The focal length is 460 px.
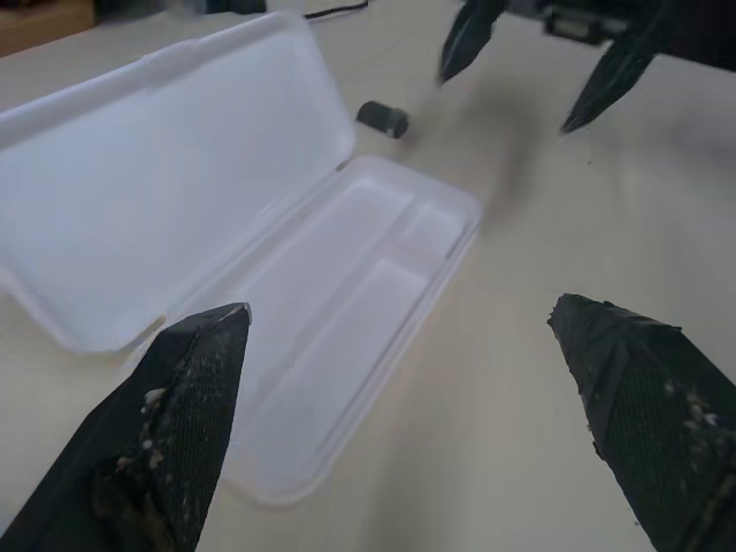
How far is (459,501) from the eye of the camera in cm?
16.7

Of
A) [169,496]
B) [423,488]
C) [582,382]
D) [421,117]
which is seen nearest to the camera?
[169,496]

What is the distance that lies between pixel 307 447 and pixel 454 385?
0.228 ft

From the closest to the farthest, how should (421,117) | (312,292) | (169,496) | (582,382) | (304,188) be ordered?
1. (169,496)
2. (582,382)
3. (312,292)
4. (304,188)
5. (421,117)

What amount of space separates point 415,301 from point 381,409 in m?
0.058

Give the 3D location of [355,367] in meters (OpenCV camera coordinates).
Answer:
(-0.005, 0.038, 0.195)

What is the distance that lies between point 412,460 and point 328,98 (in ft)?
0.730

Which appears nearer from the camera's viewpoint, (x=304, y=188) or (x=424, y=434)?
(x=424, y=434)

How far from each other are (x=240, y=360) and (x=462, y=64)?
22.5 cm

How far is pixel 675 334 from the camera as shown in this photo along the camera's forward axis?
0.242 feet

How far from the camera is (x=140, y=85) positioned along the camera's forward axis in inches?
7.62

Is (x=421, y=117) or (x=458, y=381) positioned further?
(x=421, y=117)

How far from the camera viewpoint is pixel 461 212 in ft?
0.908

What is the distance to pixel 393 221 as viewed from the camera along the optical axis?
0.860 ft

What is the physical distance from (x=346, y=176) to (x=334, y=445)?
17.9 cm

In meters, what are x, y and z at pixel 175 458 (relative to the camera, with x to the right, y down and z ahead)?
(-0.027, 0.025, 0.063)

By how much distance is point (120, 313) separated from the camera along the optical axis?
0.664ft

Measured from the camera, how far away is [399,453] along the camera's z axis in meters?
0.176

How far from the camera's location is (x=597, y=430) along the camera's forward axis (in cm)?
8.3

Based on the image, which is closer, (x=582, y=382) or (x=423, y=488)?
(x=582, y=382)

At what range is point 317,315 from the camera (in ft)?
0.684

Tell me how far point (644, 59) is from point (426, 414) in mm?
183

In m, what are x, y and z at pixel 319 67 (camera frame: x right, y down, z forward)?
(-0.031, -0.131, 0.280)
